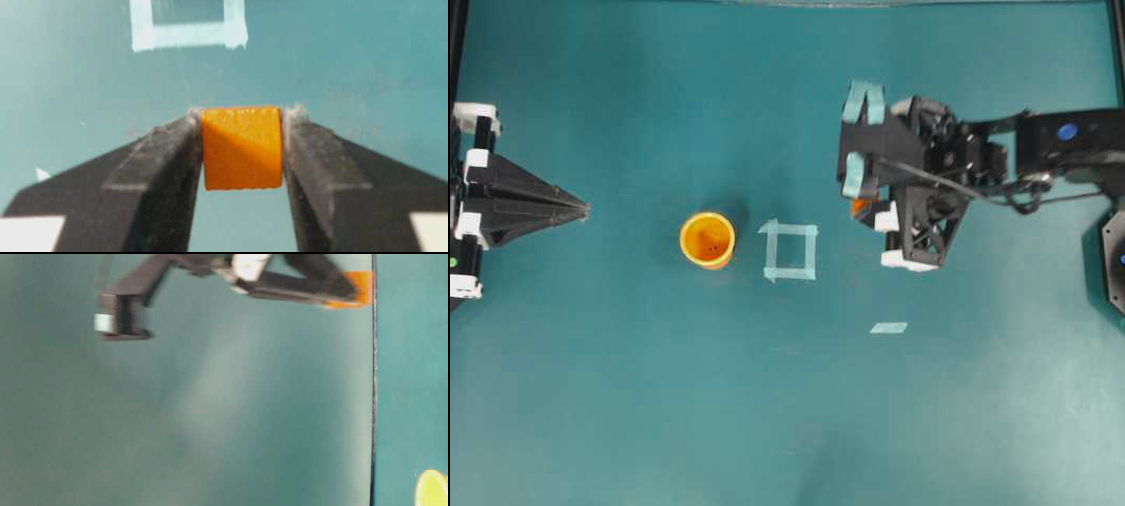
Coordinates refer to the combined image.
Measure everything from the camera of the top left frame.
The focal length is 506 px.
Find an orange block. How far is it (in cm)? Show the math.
Location: (241, 148)
Endpoints: (241, 107), (244, 189)
Apparent span = √((244 - 241)² + (189 - 107)²) = 82 px
Physical span ≈ 2.3 cm
Depth = focal length × physical span / apparent span = 506 × 2.3 / 82 = 14.2 cm
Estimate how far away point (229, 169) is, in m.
0.14
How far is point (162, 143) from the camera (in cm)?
12.1
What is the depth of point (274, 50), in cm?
29.0
